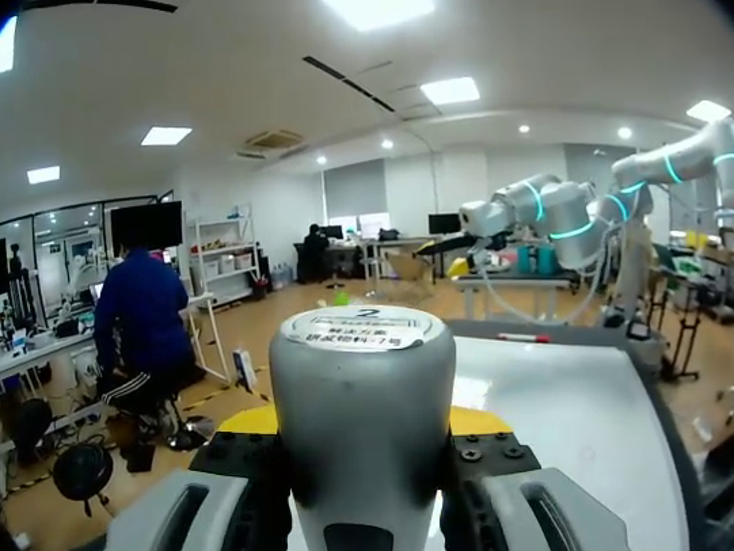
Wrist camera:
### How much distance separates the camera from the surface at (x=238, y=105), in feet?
It's 8.4 ft away.

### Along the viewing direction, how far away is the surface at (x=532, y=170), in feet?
Depth: 14.0 ft.

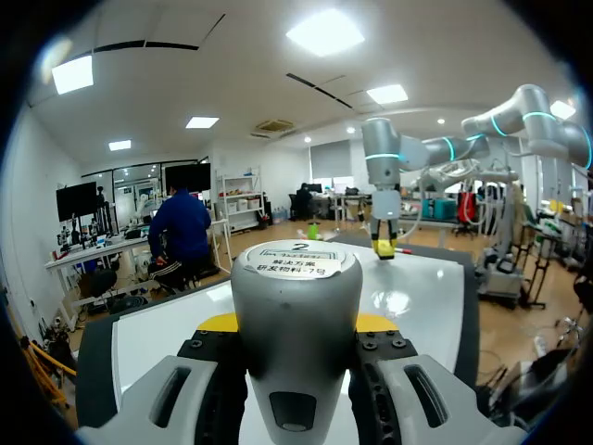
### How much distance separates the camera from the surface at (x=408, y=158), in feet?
It's 1.5 ft away.

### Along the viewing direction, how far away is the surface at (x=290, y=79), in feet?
Depth: 7.1 ft.

